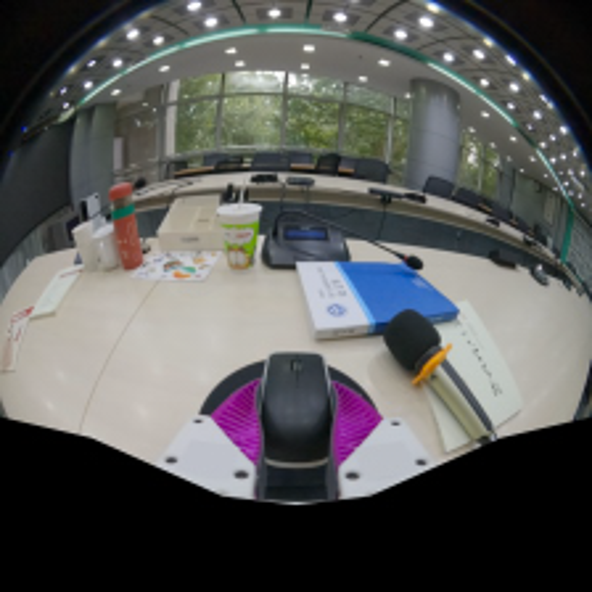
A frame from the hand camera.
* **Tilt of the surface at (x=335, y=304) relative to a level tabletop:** 2 degrees
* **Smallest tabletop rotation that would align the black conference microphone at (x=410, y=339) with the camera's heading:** 40 degrees
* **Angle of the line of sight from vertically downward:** 54 degrees
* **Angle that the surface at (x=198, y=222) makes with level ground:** 27 degrees
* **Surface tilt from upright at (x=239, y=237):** 2 degrees
